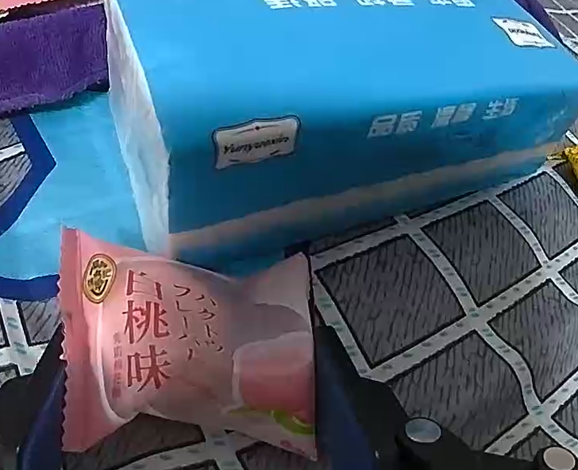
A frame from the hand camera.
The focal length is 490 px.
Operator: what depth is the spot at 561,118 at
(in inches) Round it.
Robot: Depth: 6 inches.
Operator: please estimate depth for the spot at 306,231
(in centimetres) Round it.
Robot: Roughly 14 centimetres from the viewpoint.
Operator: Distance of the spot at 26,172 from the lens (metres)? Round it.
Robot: Roughly 0.14 metres from the viewpoint.
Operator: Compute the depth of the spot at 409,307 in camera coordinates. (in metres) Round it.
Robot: Estimated at 0.14 metres.
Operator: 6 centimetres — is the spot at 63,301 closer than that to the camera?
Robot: no
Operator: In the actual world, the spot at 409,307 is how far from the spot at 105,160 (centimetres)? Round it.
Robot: Best guess: 11 centimetres.
